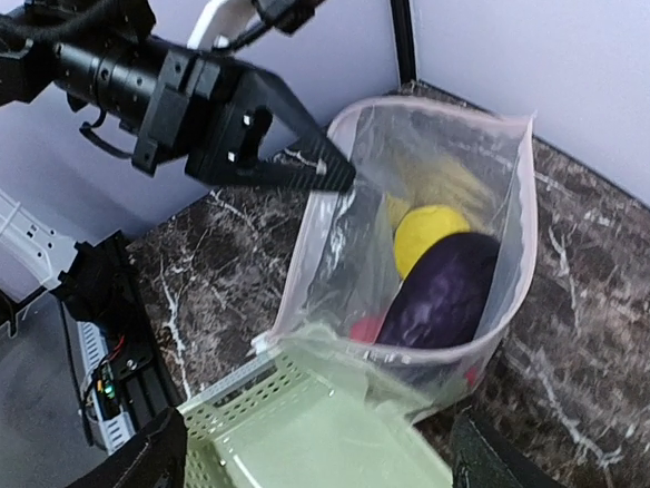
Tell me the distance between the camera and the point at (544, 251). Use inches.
18.1 in
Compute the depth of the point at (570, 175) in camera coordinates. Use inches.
20.9 in
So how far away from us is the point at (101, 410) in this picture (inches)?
16.8 in
